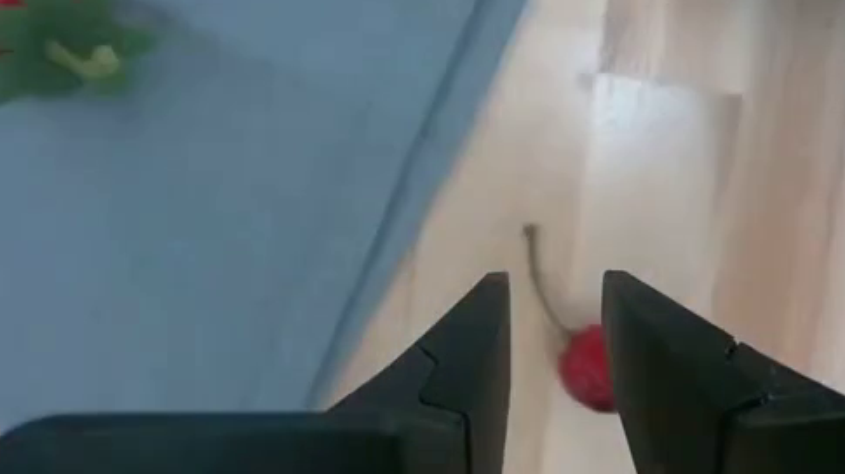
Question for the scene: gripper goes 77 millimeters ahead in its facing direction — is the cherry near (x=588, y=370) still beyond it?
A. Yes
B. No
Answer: B
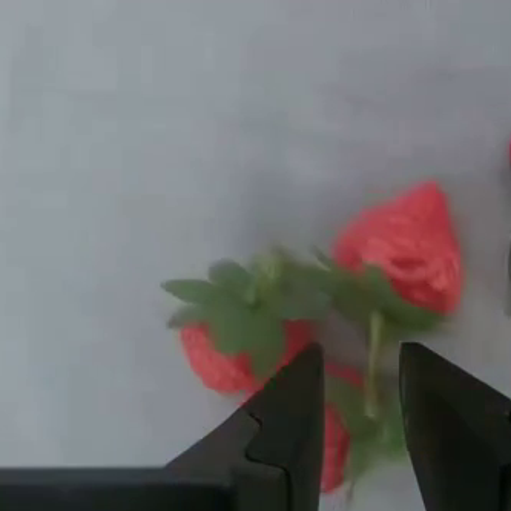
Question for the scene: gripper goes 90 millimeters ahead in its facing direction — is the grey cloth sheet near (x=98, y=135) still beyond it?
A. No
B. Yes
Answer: A
